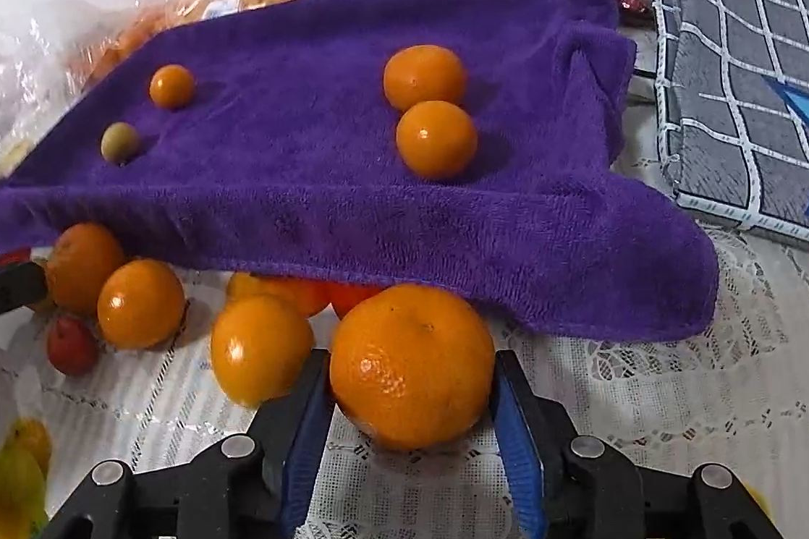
Q: Which side of the image would the purple towel seen at column 283, row 172 move toward on its way to the small orange fruit seen at column 435, row 136, the left or the right?
A: right
Q: With the gripper camera view in mind, would the small orange fruit seen at column 435, row 136 be wider than 0.06 m?
A: nope
